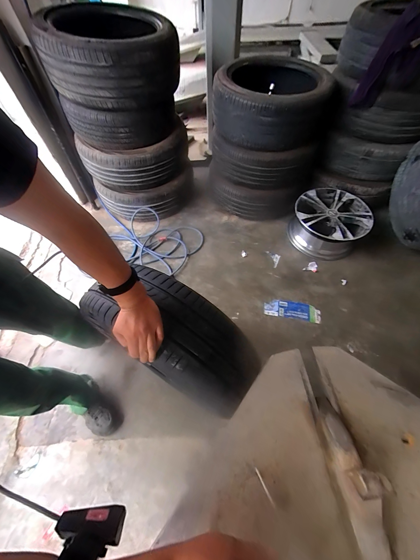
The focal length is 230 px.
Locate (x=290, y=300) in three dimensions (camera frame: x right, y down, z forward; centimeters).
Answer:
(43.4, 11.2, 121.8)

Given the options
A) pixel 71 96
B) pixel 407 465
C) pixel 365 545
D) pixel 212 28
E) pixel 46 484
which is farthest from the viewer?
pixel 212 28

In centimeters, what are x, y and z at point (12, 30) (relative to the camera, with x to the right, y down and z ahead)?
(-85.8, -108.6, 98.1)

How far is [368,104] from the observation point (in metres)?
1.096

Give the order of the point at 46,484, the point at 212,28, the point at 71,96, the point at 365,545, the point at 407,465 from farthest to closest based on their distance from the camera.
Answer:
the point at 212,28, the point at 71,96, the point at 46,484, the point at 407,465, the point at 365,545

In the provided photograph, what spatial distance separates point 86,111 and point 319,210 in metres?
1.295

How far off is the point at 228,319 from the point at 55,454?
35.93 inches

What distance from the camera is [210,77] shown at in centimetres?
139.0

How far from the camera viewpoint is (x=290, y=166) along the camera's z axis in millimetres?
1190

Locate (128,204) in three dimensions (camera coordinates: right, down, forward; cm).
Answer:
(-49.3, -45.9, 137.1)

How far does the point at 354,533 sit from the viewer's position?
0.977 feet

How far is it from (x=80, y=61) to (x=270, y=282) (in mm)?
1276

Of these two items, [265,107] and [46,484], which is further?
[265,107]

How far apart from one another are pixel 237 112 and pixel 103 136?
661mm

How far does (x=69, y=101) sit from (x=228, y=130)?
767 mm

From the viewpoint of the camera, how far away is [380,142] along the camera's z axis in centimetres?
120.4

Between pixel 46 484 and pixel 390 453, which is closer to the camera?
pixel 390 453

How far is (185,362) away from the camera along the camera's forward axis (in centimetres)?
50.6

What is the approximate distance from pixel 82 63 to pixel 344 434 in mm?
1410

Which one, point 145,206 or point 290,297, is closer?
point 290,297

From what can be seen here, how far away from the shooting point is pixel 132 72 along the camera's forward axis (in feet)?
3.034

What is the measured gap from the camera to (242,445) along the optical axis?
0.354m

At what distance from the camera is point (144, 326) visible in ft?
1.549
